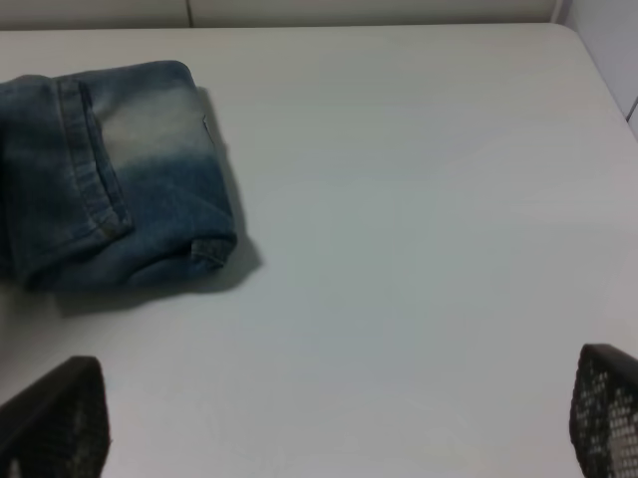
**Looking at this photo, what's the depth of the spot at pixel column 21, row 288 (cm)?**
About 44.4 cm.

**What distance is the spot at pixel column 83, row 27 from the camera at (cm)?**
Around 71.3 cm.

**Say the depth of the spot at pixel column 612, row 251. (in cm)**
The camera is 47.8 cm from the spot at pixel column 612, row 251.

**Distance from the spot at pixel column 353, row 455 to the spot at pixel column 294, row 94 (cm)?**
roughly 35.9 cm

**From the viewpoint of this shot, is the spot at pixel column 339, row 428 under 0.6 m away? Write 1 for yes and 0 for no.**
1

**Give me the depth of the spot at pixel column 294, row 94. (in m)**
Roughly 0.597 m from the viewpoint.

